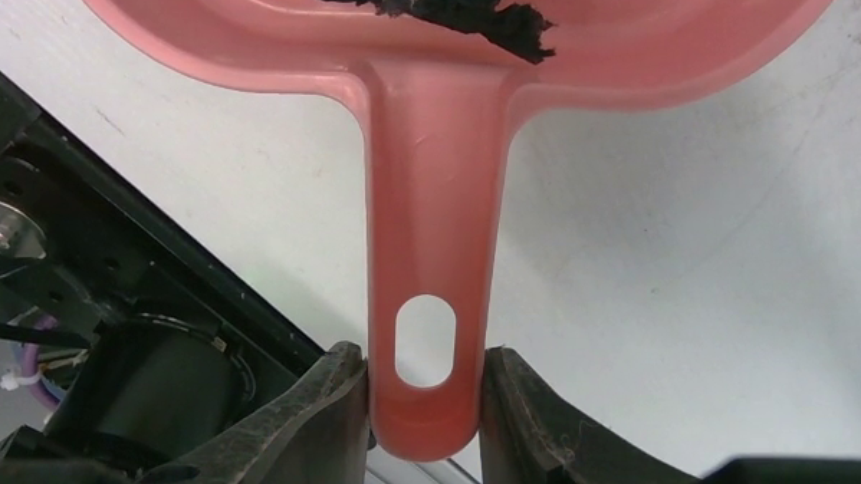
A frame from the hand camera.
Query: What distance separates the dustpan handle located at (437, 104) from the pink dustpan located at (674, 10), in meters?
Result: ~0.055 metres.
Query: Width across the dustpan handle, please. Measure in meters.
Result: ~0.025 metres.
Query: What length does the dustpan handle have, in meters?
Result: ~0.081 metres.
